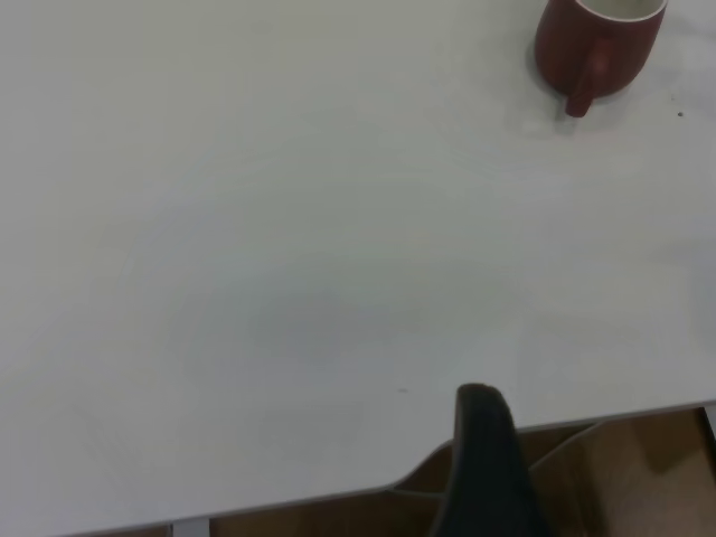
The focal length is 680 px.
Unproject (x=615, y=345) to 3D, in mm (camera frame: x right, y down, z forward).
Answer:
(176, 48, 484)

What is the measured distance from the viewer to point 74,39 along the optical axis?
1.949ft

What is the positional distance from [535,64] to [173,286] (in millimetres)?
356

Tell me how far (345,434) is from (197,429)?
97mm

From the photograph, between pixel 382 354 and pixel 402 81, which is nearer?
pixel 382 354

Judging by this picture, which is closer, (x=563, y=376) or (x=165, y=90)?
(x=563, y=376)

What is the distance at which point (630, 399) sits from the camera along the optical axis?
467mm

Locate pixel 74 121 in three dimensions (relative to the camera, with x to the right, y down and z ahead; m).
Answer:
(-0.234, -0.125, 0.557)

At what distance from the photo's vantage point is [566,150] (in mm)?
556

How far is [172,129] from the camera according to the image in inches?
21.88

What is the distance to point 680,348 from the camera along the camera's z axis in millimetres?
484

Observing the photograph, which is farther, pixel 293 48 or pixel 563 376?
pixel 293 48

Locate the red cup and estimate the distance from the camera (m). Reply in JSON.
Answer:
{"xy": [599, 45], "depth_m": 0.511}

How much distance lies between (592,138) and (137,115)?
0.370 m

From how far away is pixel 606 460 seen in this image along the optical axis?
1.317 m

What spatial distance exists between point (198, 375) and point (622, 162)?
0.366 metres

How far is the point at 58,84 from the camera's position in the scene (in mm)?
572

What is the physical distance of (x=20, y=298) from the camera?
0.490 metres
